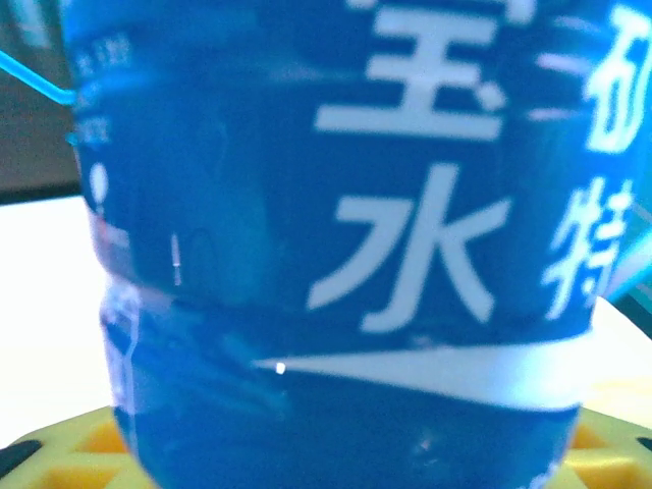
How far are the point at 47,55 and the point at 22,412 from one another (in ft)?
1.308

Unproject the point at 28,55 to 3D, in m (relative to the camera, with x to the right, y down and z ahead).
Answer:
(-0.347, -0.224, 0.458)

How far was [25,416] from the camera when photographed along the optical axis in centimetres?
39.0

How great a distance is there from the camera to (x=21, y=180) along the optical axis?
1.821ft

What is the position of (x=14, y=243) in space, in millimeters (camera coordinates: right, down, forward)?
(-408, -6, 515)

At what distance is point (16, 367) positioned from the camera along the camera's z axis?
0.418 m

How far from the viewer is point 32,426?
38.3cm

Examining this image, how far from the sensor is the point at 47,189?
58.0 cm

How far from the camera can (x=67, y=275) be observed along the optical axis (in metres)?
0.501

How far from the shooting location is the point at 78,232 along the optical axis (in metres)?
0.549

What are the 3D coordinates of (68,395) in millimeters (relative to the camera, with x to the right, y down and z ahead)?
(-269, 153, 409)

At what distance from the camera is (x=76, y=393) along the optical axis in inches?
16.24

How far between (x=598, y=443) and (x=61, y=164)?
67.5cm

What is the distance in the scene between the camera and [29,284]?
48.3 centimetres

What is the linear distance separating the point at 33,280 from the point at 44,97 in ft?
0.755
